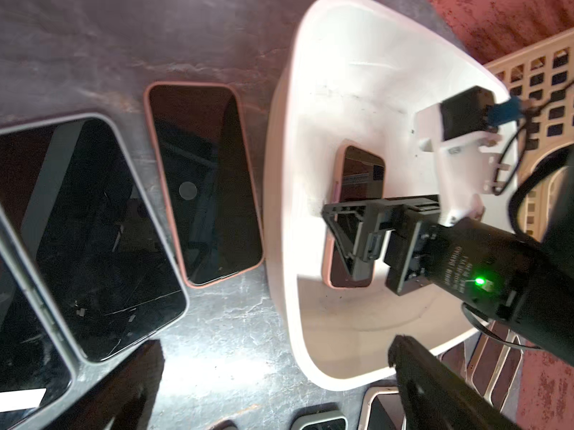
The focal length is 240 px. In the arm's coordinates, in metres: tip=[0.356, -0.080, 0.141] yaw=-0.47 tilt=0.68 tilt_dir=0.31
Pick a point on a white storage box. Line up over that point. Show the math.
White storage box: at (371, 68)
Going straight down, the gripper lands at: (208, 278)
Offset right in the image: about 0.162 m
Offset up in the image: about 0.188 m
Image right, in the arm's axes = (cos(yaw), sin(yaw)) = (cos(-0.47), sin(-0.47)) = (0.892, -0.453)
Image up, in the arm's axes = (-sin(yaw), cos(yaw)) = (0.453, 0.892)
Move = offset right * image right + offset up * image up = 0.162 * (0.892, -0.453) + 0.188 * (0.453, 0.892) = (0.230, 0.094) m
Goal = tip + move = (0.356, -0.080) + (0.230, 0.094) = (0.586, 0.014) m
Distance to move = sqrt(0.230^2 + 0.094^2) = 0.248 m
Lined up to begin with (within 0.02 m)? 0.248 >= 0.02, so no
